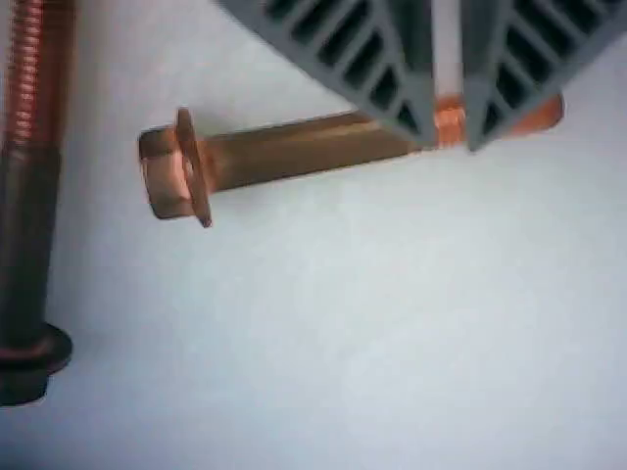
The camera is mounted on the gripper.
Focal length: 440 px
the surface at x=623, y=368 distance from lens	14.9 centimetres
